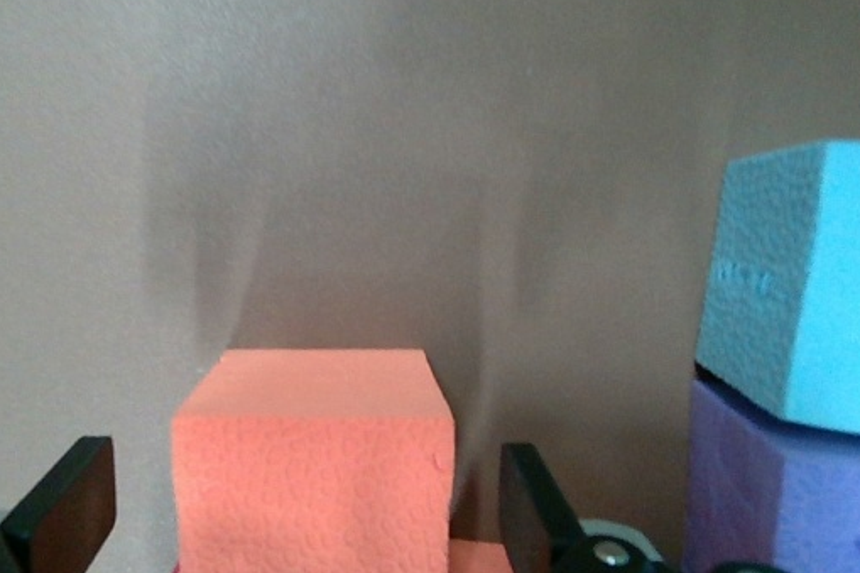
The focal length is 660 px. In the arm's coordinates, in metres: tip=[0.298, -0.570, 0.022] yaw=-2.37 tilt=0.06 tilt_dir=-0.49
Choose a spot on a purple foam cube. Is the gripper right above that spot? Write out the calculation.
Purple foam cube: at (793, 494)
Going straight down, the gripper lands at: (308, 476)
Gap right in the picture ≈ 0.101 m
Gap up in the picture ≈ 0.008 m, after correcting for the viewing angle (in raw pixels, the point is below the landing spot)
Picture right, in the arm's axes = (cos(yaw), sin(yaw)) = (cos(-2.37), sin(-2.37)) = (-0.717, -0.697)
Picture up, in the arm's axes = (-sin(yaw), cos(yaw)) = (0.697, -0.717)
Move = gap right × picture right + gap up × picture up = 0.101 × (-0.717, -0.697) + 0.008 × (0.697, -0.717) = (-0.067, -0.076) m
New position = tip + move = (0.298, -0.570) + (-0.067, -0.076) = (0.231, -0.646) m
Length of the move = √((-0.067)² + (-0.076)²) = 0.101 m
Lined up (within 0.02 m)? 0.101 ≥ 0.02, so no
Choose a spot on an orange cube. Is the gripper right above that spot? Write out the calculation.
Orange cube: at (311, 484)
Going straight down, the gripper lands at: (308, 476)
Gap right in the picture ≈ 0.003 m
Gap up in the picture ≈ 0.012 m
Picture right, in the arm's axes = (cos(yaw), sin(yaw)) = (cos(-2.37), sin(-2.37)) = (-0.717, -0.697)
Picture up, in the arm's axes = (-sin(yaw), cos(yaw)) = (0.697, -0.717)
Move = gap right × picture right + gap up × picture up = 0.003 × (-0.717, -0.697) + 0.012 × (0.697, -0.717) = (0.006, -0.011) m
New position = tip + move = (0.298, -0.570) + (0.006, -0.011) = (0.304, -0.581) m
Length of the move = √(0.006² + (-0.011)²) = 0.013 m
Lined up (within 0.02 m)? 0.013 < 0.02, so yes
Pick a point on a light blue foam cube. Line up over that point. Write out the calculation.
Light blue foam cube: at (798, 281)
Going straight down, the gripper lands at: (308, 476)
Gap right in the picture ≈ 0.106 m
Gap up in the picture ≈ 0.050 m
Picture right, in the arm's axes = (cos(yaw), sin(yaw)) = (cos(-2.37), sin(-2.37)) = (-0.717, -0.697)
Picture up, in the arm's axes = (-sin(yaw), cos(yaw)) = (0.697, -0.717)
Move = gap right × picture right + gap up × picture up = 0.106 × (-0.717, -0.697) + 0.050 × (0.697, -0.717) = (-0.041, -0.110) m
New position = tip + move = (0.298, -0.570) + (-0.041, -0.110) = (0.257, -0.680) m
Length of the move = √((-0.041)² + (-0.110)²) = 0.117 m
Lined up already (within 0.02 m)? 0.117 ≥ 0.02, so no
